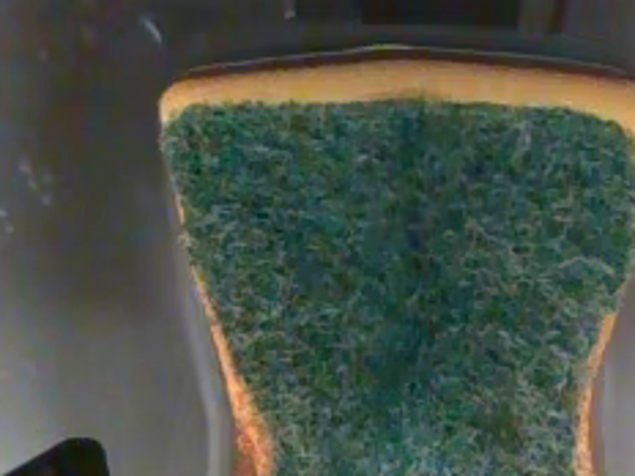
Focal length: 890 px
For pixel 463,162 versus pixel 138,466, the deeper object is pixel 138,466.
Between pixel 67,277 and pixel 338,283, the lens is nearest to pixel 338,283.
